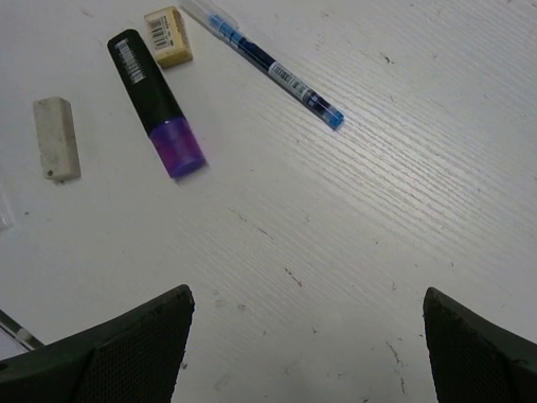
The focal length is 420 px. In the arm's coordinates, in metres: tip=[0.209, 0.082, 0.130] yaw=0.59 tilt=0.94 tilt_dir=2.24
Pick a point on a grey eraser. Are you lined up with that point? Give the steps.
Grey eraser: pixel (54, 124)
Where the gripper would land, going straight down: (333, 284)
Error right in the picture ~ -0.191 m
Error up in the picture ~ 0.106 m
Picture right, in the arm's axes = (cos(yaw), sin(yaw)) = (cos(0.59), sin(0.59)) = (0.831, 0.556)
Picture up, in the arm's axes = (-sin(yaw), cos(yaw)) = (-0.556, 0.831)
Move = error right * picture right + error up * picture up = -0.191 * (0.831, 0.556) + 0.106 * (-0.556, 0.831) = (-0.218, -0.018) m
Target = tip + move = (0.209, 0.082) + (-0.218, -0.018) = (-0.009, 0.064) m
Length of the move = sqrt((-0.218)**2 + (-0.018)**2) = 0.219 m
Lined up (within 0.02 m)? 0.219 >= 0.02, so no
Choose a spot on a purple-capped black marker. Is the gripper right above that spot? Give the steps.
Purple-capped black marker: pixel (167, 127)
Where the gripper would land, going straight down: (333, 284)
Error right in the picture ~ -0.107 m
Error up in the picture ~ 0.099 m
Picture right, in the arm's axes = (cos(yaw), sin(yaw)) = (cos(0.59), sin(0.59)) = (0.831, 0.556)
Picture up, in the arm's axes = (-sin(yaw), cos(yaw)) = (-0.556, 0.831)
Move = error right * picture right + error up * picture up = -0.107 * (0.831, 0.556) + 0.099 * (-0.556, 0.831) = (-0.144, 0.023) m
Target = tip + move = (0.209, 0.082) + (-0.144, 0.023) = (0.065, 0.105) m
Length of the move = sqrt((-0.144)**2 + 0.023**2) = 0.146 m
Lined up (within 0.02 m)? 0.146 >= 0.02, so no
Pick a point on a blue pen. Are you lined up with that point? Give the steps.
Blue pen: pixel (195, 4)
Where the gripper would land, going straight down: (333, 284)
Error right in the picture ~ -0.096 m
Error up in the picture ~ 0.188 m
Picture right, in the arm's axes = (cos(yaw), sin(yaw)) = (cos(0.59), sin(0.59)) = (0.831, 0.556)
Picture up, in the arm's axes = (-sin(yaw), cos(yaw)) = (-0.556, 0.831)
Move = error right * picture right + error up * picture up = -0.096 * (0.831, 0.556) + 0.188 * (-0.556, 0.831) = (-0.184, 0.103) m
Target = tip + move = (0.209, 0.082) + (-0.184, 0.103) = (0.025, 0.185) m
Length of the move = sqrt((-0.184)**2 + 0.103**2) = 0.211 m
Lined up (within 0.02 m)? 0.211 >= 0.02, so no
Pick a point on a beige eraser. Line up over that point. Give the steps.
Beige eraser: pixel (167, 34)
Where the gripper would land, going straight down: (333, 284)
Error right in the picture ~ -0.110 m
Error up in the picture ~ 0.163 m
Picture right, in the arm's axes = (cos(yaw), sin(yaw)) = (cos(0.59), sin(0.59)) = (0.831, 0.556)
Picture up, in the arm's axes = (-sin(yaw), cos(yaw)) = (-0.556, 0.831)
Move = error right * picture right + error up * picture up = -0.110 * (0.831, 0.556) + 0.163 * (-0.556, 0.831) = (-0.182, 0.074) m
Target = tip + move = (0.209, 0.082) + (-0.182, 0.074) = (0.027, 0.156) m
Length of the move = sqrt((-0.182)**2 + 0.074**2) = 0.196 m
Lined up before moving (within 0.02 m)? 0.196 >= 0.02, so no
